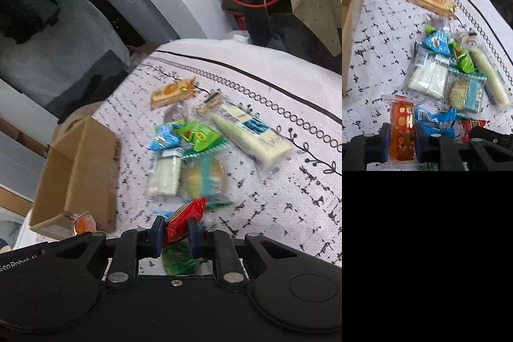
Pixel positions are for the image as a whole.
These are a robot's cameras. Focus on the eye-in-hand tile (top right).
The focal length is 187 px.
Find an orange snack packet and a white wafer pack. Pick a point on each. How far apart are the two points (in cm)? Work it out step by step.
Orange snack packet: pixel (402, 128), depth ≈ 13.1 cm
White wafer pack: pixel (429, 73), depth ≈ 25.2 cm
Offset in the image plane ≈ 5.8 cm
Depth offset = 25.2 − 13.1 = 12.1 cm
Straight-line distance = √(offset in the image plane² + depth offset²) = √(5.8² + 12.1²) = 13.4 cm
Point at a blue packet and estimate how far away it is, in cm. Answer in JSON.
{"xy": [435, 118], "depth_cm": 23.2}
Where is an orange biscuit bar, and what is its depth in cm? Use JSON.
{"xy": [433, 1], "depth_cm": 33.3}
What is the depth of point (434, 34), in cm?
27.4
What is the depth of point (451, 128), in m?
0.23
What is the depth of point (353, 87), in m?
0.25
